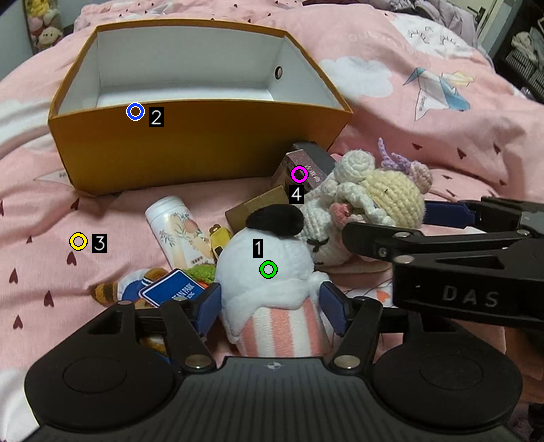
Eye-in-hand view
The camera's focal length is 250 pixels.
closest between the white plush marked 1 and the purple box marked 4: white plush
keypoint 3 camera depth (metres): 0.18
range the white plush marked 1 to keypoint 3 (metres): 0.17
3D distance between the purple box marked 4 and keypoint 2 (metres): 0.16
